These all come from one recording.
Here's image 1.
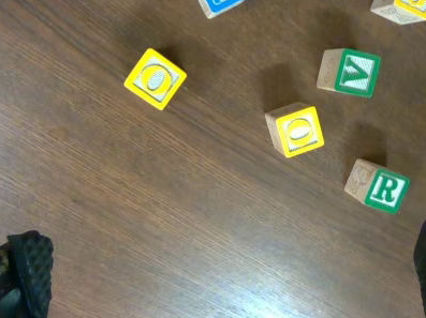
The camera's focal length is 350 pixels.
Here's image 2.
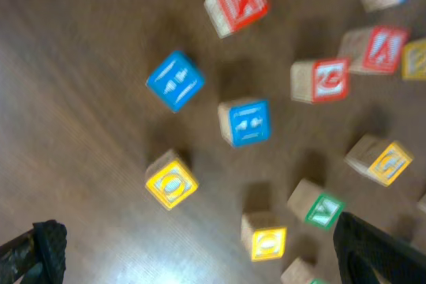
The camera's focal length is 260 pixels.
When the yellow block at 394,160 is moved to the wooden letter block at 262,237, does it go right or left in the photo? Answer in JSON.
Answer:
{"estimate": "left"}
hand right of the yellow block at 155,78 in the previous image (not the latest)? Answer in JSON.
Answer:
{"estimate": true}
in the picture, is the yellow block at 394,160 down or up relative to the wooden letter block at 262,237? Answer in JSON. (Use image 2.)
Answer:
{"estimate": "up"}
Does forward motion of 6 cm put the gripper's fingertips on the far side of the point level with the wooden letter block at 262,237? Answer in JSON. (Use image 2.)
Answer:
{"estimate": false}
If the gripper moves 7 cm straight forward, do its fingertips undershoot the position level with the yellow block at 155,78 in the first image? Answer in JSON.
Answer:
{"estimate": true}
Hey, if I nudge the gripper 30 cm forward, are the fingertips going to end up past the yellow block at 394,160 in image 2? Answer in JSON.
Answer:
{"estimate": true}
